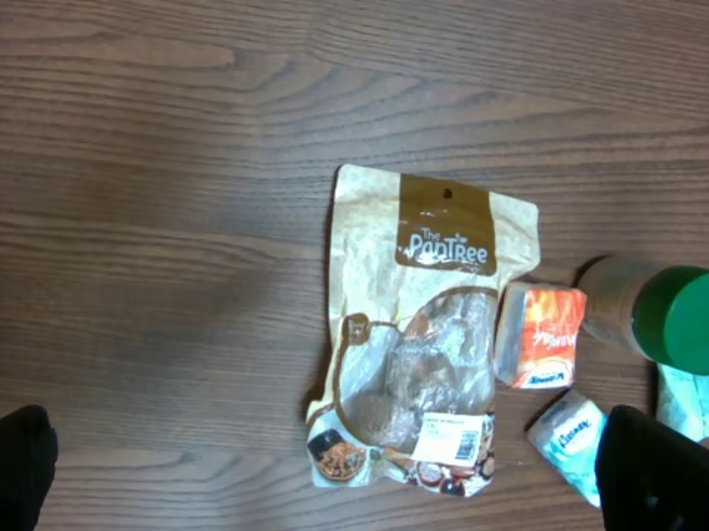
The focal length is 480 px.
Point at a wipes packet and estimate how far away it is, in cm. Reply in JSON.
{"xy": [564, 434], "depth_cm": 35.6}
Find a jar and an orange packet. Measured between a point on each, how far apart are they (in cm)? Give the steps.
Jar: at (672, 311), depth ≈ 28.6 cm
Orange packet: at (544, 309), depth ≈ 33.3 cm
Difference across the image ≈ 5.4 cm
Depth difference = 33.3 − 28.6 = 4.7 cm
Distance = √(difference across the image² + depth difference²) = √(5.4² + 4.7²) = 7.2 cm
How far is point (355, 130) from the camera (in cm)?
33.1
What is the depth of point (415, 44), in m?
0.328
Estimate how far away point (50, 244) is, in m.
0.318
